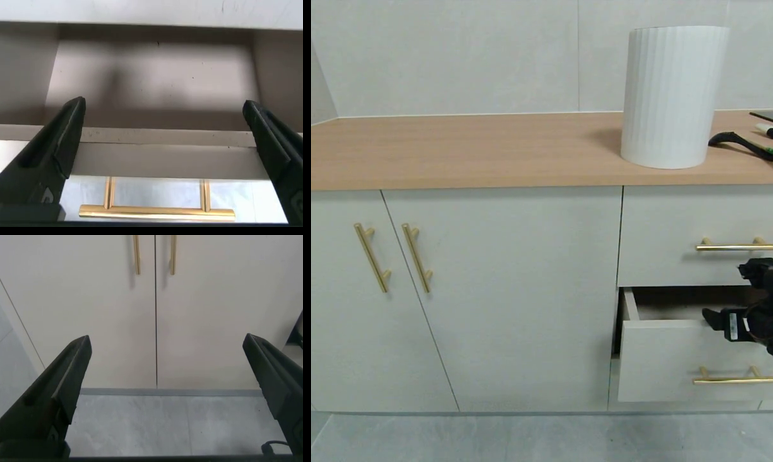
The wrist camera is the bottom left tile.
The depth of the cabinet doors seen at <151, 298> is 48.3 cm.
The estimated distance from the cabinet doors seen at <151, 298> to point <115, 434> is 47.7 cm.
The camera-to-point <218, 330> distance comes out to 53.4 cm.
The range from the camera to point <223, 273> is 43.8 cm.
